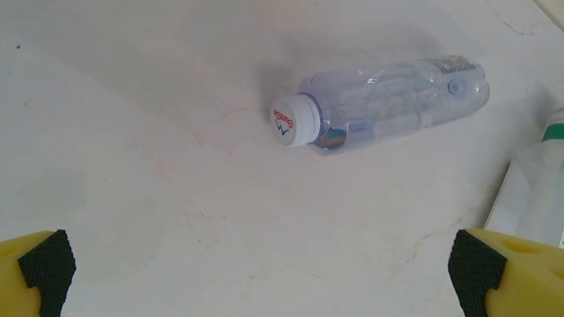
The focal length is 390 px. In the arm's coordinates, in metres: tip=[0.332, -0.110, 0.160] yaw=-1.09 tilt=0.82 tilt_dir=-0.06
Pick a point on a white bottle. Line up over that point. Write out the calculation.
White bottle: at (347, 109)
Where the gripper would land: (137, 221)
Gap right in the picture: about 0.112 m
Gap up in the picture: about 0.064 m
Picture right, in the arm's axes = (cos(yaw), sin(yaw)) = (cos(-1.09), sin(-1.09)) = (0.462, -0.887)
Picture up, in the arm's axes = (-sin(yaw), cos(yaw)) = (0.887, 0.462)
Move = gap right * picture right + gap up * picture up = 0.112 * (0.462, -0.887) + 0.064 * (0.887, 0.462) = (0.109, -0.070) m
Target = tip + move = (0.332, -0.110) + (0.109, -0.070) = (0.441, -0.180) m
Length of the move = sqrt(0.109^2 + (-0.070)^2) = 0.130 m
Lined up to begin with (within 0.02 m)? 0.130 >= 0.02, so no
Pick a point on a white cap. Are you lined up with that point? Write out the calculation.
White cap: at (294, 116)
Where the gripper would land: (137, 221)
Gap right in the picture: about 0.079 m
Gap up in the picture: about 0.059 m
Picture right, in the arm's axes = (cos(yaw), sin(yaw)) = (cos(-1.09), sin(-1.09)) = (0.462, -0.887)
Picture up, in the arm's axes = (-sin(yaw), cos(yaw)) = (0.887, 0.462)
Move = gap right * picture right + gap up * picture up = 0.079 * (0.462, -0.887) + 0.059 * (0.887, 0.462) = (0.089, -0.043) m
Target = tip + move = (0.332, -0.110) + (0.089, -0.043) = (0.421, -0.153) m
Length of the move = sqrt(0.089^2 + (-0.043)^2) = 0.099 m
Lined up (within 0.02 m)? 0.099 >= 0.02, so no
